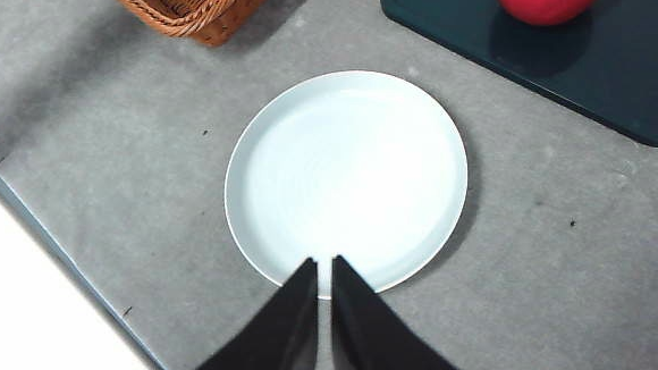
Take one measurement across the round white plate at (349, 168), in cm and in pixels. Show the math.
Actual span ~ 18.4 cm
Edge pixels: (225, 199), (467, 167)
Span in pixels = sqrt((467 - 225)**2 + (199 - 167)**2) = 244 px
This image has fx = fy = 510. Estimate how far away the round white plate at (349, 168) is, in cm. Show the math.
Depth = focal length * actual span / span in pixels = 510 * 18.4 / 244 = 38.5 cm
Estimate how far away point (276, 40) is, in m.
0.484
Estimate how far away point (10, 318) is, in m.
0.419
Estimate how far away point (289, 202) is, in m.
0.399
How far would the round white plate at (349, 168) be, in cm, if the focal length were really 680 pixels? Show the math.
Depth = focal length * actual span / span in pixels = 680 * 18.4 / 244 = 51.3 cm
